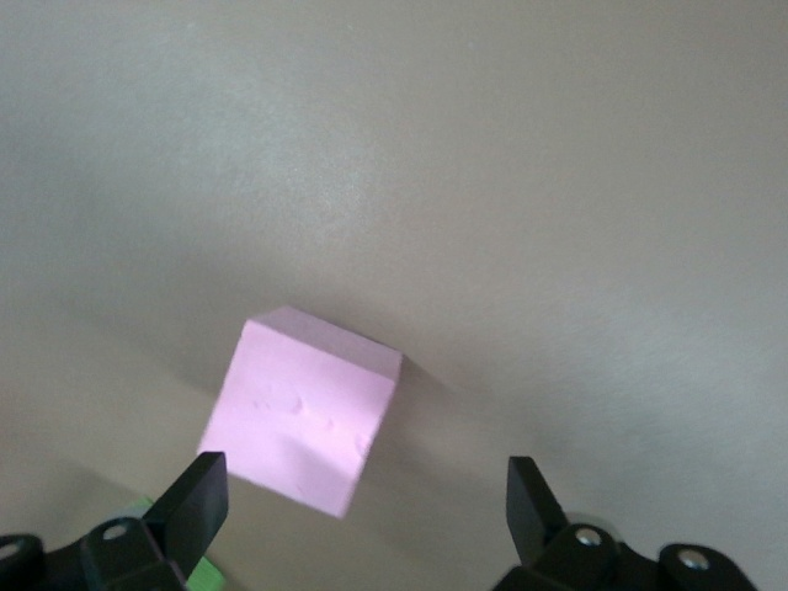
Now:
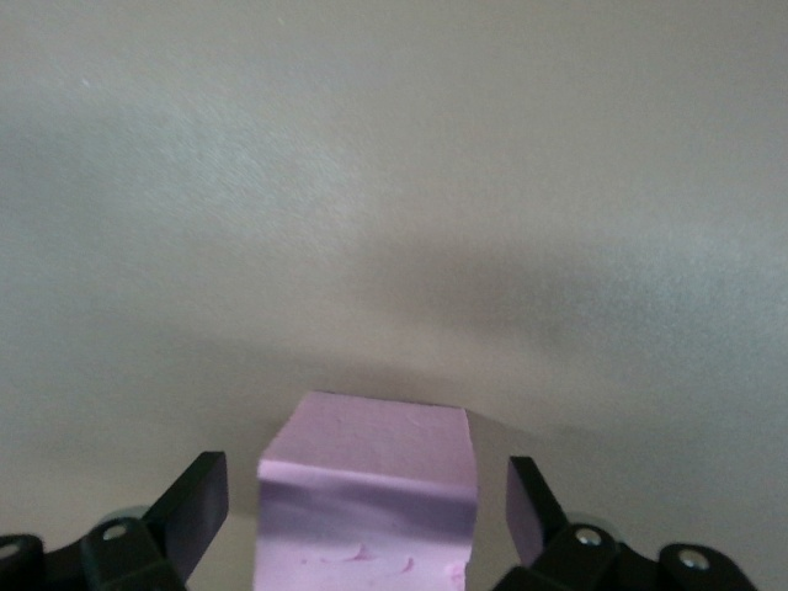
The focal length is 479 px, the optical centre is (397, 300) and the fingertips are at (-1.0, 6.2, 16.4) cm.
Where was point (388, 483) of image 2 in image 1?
[332, 360]
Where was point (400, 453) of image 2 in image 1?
[346, 351]
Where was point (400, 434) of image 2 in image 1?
[349, 344]
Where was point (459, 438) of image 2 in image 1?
[391, 360]
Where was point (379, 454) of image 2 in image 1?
[331, 347]
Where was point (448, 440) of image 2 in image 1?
[383, 358]
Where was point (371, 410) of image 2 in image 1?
[331, 329]
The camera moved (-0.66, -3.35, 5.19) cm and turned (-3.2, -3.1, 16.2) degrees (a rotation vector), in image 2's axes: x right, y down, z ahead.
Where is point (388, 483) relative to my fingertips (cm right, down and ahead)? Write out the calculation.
Match in image 1: (332, 360)
Lens distortion: small
Corrected for the turn = (332, 360) rotated by (3.2, 3.1, -16.2) degrees = (374, 345)
Parallax in y = 345 - 483 = -138 px
Pixels from centre = 345 - 300 = 45 px
Depth = (focal length · move down - pixels from centre · move ahead) / parallax = (479 · (-3.35) - 45 · 5.19) / (-138) = (-1604.65 - 233.55) / (-138) = -1838.2 / (-138) = 13.3 cm
Right of the camera = (x - centre x) · depth / focal length = (388 - 397) · 13.3 / 479 = -0.2 cm
Down from the camera = (y - centre y) · depth / focal length = (483 - 300) · 13.3 / 479 = 5.1 cm
Offset = (right, down, depth) - fingertips = (-0.2, 5.1, 13.3) - (-1.0, 6.2, 16.4) = (0.8, -1.1, -3.1) cm
Between the fingers? maybe
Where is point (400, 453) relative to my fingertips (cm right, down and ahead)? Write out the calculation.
Match in image 1: (346, 351)
Lens distortion: small
Corrected for the turn = (346, 351) rotated by (3.2, 3.1, -16.2) degrees = (384, 333)
Parallax in y = 333 - 453 = -120 px
Pixels from centre = 333 - 300 = 33 px
Depth = (focal length · move down - pixels from centre · move ahead) / parallax = (479 · (-3.35) - 33 · 5.19) / (-120) = (-1604.65 - 171.27) / (-120) = -1775.92 / (-120) = 14.8 cm
Right of the camera = (x - centre x) · depth / focal length = (400 - 397) · 14.8 / 479 = 0.1 cm
Down from the camera = (y - centre y) · depth / focal length = (453 - 300) · 14.8 / 479 = 4.7 cm
Offset = (right, down, depth) - fingertips = (0.1, 4.7, 14.8) - (-1.0, 6.2, 16.4) = (1.1, -1.5, -1.6) cm
Between the fingers? maybe
